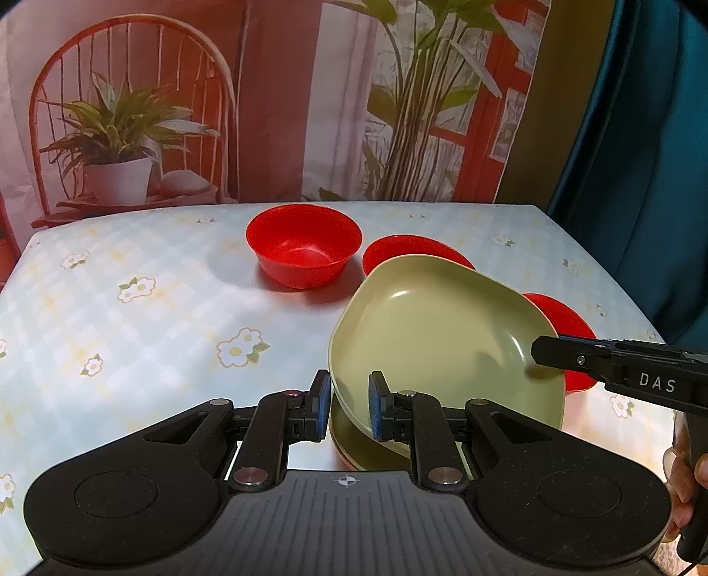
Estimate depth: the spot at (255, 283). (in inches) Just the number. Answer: 13.3
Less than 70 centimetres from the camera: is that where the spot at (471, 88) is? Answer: yes
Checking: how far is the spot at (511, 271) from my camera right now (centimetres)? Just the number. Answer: 41.5
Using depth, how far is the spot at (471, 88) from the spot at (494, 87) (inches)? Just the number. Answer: 2.0
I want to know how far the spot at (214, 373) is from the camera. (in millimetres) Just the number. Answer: 254
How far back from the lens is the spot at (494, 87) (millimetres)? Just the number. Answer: 456
